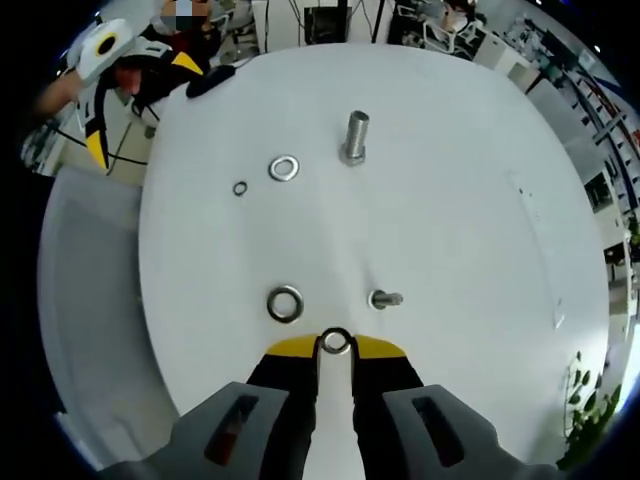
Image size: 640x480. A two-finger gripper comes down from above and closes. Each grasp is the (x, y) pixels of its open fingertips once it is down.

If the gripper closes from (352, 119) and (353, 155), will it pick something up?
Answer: Yes

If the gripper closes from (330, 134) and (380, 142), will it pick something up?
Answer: Yes

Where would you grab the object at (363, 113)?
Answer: [[336, 140], [374, 133]]

